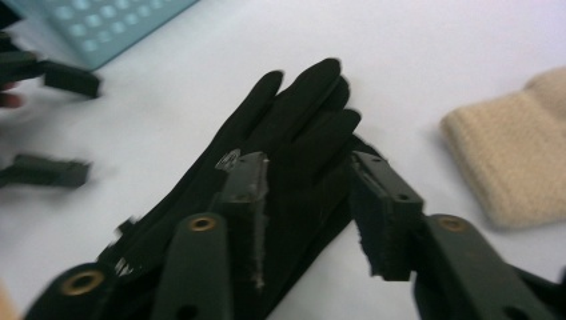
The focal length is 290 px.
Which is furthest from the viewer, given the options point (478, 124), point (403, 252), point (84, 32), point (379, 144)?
point (84, 32)

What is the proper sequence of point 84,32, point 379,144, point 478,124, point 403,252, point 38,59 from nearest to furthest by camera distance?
point 403,252
point 478,124
point 379,144
point 38,59
point 84,32

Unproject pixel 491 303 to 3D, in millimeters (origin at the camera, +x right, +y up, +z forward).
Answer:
(34, -23, 47)

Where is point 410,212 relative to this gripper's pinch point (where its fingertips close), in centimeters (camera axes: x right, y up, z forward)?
(2.3, -0.7, -4.1)

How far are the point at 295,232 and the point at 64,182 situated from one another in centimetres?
15.2

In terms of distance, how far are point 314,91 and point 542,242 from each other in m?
0.157

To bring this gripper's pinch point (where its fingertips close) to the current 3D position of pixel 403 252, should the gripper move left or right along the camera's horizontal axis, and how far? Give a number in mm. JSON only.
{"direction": "right", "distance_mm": 22}

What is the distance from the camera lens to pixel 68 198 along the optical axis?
19.9 cm

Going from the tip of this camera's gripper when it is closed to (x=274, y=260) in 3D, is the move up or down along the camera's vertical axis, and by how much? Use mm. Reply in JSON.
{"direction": "down", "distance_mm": 47}

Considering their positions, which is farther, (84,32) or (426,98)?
(84,32)

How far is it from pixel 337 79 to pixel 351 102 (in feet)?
0.066

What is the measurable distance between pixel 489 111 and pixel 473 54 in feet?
0.297

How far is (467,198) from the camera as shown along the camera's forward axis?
166 millimetres

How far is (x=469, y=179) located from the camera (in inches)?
6.46

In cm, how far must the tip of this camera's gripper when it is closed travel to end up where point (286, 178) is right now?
6.8

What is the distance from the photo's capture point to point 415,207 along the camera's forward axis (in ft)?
0.233

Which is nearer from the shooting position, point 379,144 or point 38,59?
point 379,144

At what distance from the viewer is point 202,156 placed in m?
0.201

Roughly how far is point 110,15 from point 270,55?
14.7 centimetres

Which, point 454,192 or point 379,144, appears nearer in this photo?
point 454,192

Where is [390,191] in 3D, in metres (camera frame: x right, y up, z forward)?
(0.028, -0.008, 0.076)

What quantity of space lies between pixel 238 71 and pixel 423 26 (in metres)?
0.167

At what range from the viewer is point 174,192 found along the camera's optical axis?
187mm

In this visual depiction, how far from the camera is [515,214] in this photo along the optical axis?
14.3 cm

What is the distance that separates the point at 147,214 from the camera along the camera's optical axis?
7.20 inches

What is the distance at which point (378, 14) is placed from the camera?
0.269m

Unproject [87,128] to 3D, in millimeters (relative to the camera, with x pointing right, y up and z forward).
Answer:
(-157, 25, 232)
